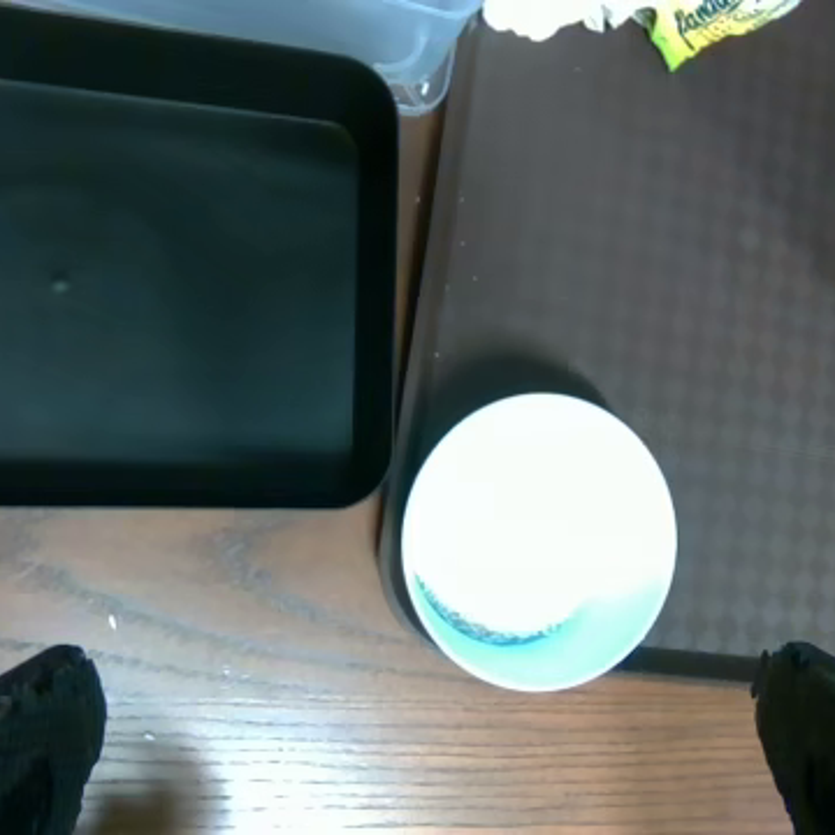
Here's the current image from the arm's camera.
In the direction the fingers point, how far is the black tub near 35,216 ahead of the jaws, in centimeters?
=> about 24.2cm
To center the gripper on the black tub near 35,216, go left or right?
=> left
